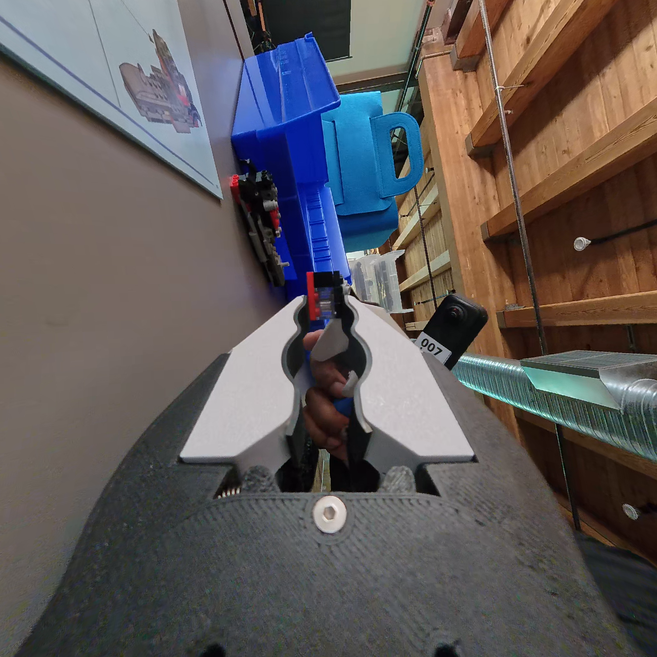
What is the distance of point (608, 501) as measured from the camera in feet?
9.38

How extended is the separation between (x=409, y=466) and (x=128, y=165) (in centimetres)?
13.3

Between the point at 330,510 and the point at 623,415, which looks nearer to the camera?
the point at 330,510

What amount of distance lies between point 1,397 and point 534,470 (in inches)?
4.29

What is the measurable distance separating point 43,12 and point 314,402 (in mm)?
239

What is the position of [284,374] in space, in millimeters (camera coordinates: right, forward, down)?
(-14, 86, 14)

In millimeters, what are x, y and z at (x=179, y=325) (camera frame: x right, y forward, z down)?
(-63, 116, -1)

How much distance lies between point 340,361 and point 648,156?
129.48 inches

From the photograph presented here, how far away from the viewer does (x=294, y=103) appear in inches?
10.29

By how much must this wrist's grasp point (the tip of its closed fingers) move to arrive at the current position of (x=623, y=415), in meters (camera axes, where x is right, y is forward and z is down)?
(1.741, 1.476, 0.529)

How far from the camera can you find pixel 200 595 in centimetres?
4.1

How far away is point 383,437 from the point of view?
6.8cm

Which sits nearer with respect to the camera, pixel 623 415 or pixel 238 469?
pixel 238 469

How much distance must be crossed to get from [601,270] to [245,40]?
3.39 m

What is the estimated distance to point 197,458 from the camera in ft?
0.21

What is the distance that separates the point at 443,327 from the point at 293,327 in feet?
0.70

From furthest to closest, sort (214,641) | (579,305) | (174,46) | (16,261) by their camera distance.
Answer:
(579,305) → (174,46) → (16,261) → (214,641)

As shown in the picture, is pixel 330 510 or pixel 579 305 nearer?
pixel 330 510

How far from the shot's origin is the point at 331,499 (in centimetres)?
5.3

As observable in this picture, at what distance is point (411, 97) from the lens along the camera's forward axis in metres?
4.83

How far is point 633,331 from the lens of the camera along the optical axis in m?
2.34

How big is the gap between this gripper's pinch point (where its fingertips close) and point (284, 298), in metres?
0.27

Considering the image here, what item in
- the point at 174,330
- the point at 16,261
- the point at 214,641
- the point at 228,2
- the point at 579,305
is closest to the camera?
the point at 214,641

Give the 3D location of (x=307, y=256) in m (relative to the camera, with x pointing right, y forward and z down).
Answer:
(-0.027, 0.348, -0.091)

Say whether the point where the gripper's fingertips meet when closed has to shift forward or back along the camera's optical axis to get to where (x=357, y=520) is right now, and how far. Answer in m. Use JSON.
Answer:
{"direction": "back", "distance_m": 0.103}

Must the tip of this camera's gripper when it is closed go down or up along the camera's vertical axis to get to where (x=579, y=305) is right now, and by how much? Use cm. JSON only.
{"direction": "up", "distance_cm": 20.0}

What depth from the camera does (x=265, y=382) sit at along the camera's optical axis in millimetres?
84
